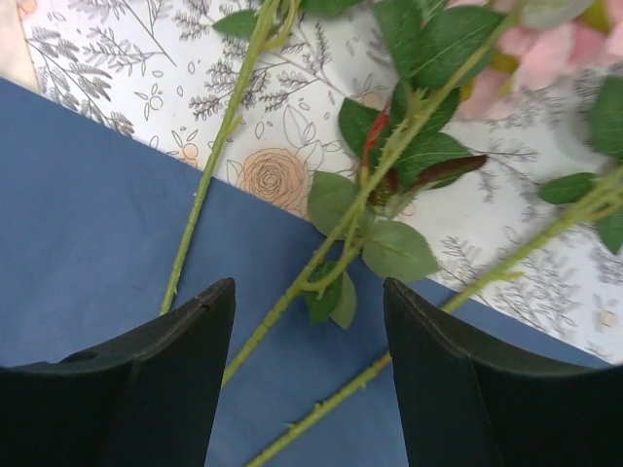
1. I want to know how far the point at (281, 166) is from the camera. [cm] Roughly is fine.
About 21 cm.
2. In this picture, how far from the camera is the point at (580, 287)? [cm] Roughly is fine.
I'd say 20 cm.
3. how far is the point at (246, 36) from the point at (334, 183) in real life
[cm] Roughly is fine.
About 10 cm apart.
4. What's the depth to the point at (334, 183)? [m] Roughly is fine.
Its depth is about 0.21 m.
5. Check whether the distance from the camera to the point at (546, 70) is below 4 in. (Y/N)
N.
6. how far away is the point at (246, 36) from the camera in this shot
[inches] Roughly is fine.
9 in or so.
